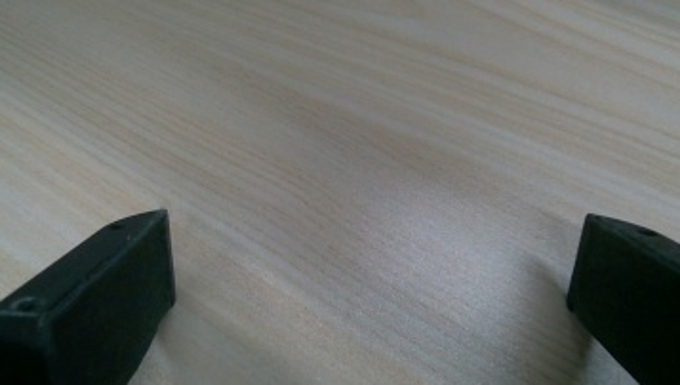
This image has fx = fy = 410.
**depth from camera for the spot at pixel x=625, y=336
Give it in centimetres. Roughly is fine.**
Around 7cm.

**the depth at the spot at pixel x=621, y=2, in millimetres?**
Close to 145mm.

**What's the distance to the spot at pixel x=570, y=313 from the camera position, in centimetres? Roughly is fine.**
Its depth is about 10cm.

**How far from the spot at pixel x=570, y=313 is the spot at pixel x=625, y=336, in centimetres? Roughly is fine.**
About 3cm apart.

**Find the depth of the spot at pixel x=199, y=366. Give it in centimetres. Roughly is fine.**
Close to 9cm.

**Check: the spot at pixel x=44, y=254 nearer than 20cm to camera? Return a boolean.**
True

